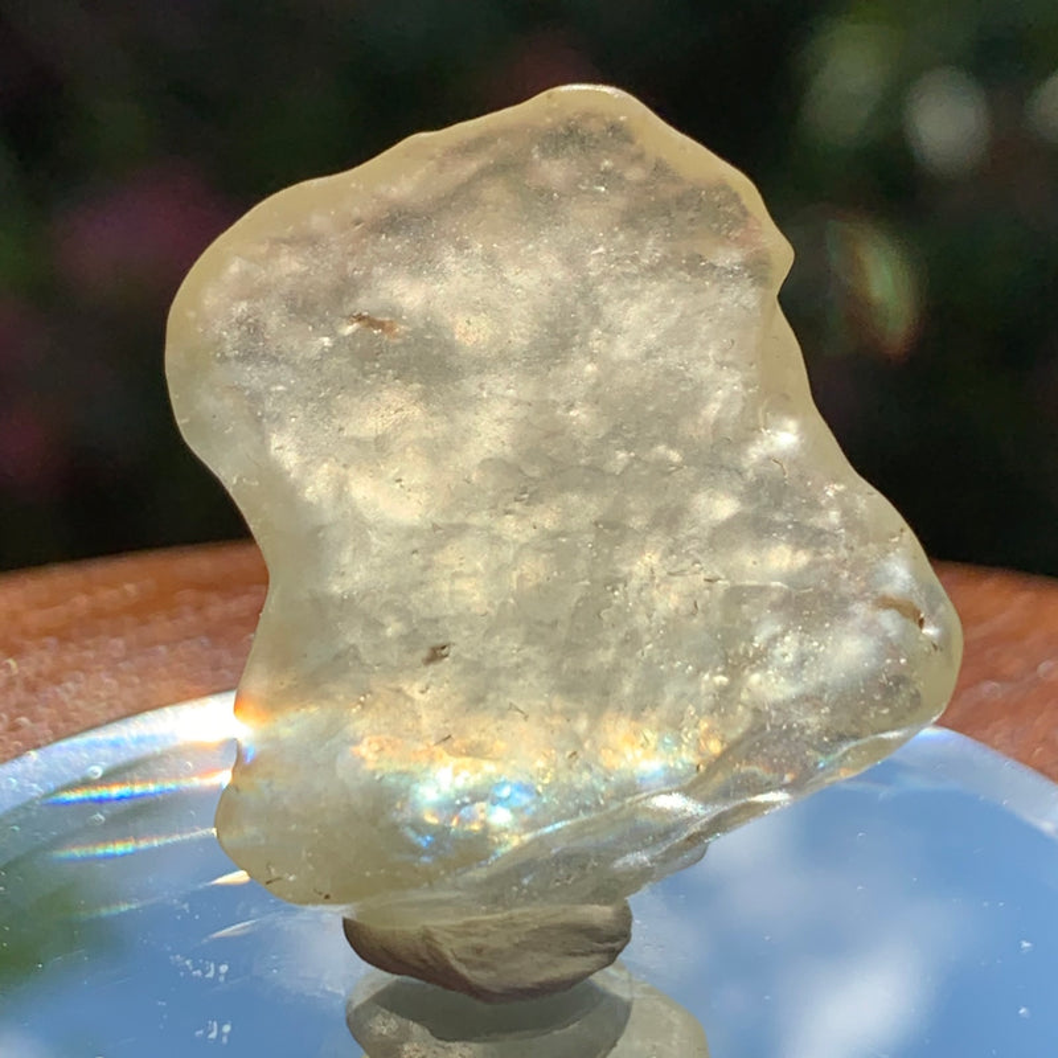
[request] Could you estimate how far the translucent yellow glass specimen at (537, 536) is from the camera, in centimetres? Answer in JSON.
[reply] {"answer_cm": 7.5}
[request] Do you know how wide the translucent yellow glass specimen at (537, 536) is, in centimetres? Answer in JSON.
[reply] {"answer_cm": 3.0}
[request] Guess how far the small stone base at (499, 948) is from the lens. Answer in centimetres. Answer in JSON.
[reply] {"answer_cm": 7.8}
